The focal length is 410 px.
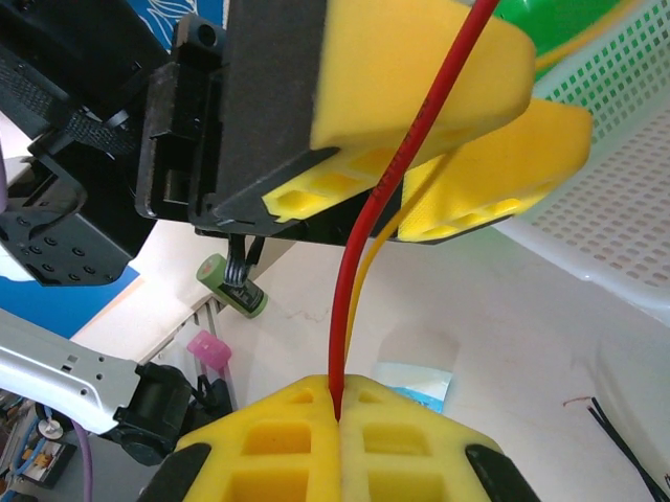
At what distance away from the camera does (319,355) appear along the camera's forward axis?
0.51 meters

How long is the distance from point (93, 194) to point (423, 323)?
34.8cm

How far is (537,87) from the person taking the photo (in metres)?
0.41

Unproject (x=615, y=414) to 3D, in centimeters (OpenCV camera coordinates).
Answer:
(20.3, 11.8, 29.4)

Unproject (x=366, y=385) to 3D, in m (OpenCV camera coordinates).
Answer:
(0.007, 0.028, 0.085)

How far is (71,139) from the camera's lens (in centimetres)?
18.0

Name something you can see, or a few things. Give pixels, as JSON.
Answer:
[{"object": "red wire", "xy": [356, 241]}]

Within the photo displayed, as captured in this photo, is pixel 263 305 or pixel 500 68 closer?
pixel 500 68

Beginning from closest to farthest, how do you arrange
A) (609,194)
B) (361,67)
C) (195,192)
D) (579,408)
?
(361,67) → (195,192) → (579,408) → (609,194)

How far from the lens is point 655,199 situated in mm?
373

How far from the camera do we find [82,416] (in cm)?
38.5

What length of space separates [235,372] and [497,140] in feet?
1.79

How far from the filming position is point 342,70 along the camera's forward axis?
0.07 m

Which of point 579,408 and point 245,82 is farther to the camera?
point 579,408

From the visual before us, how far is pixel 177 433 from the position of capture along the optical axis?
0.43 metres

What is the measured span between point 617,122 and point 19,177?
0.53 m

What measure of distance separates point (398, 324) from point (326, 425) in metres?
0.41

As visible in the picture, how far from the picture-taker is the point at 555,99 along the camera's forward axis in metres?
0.42
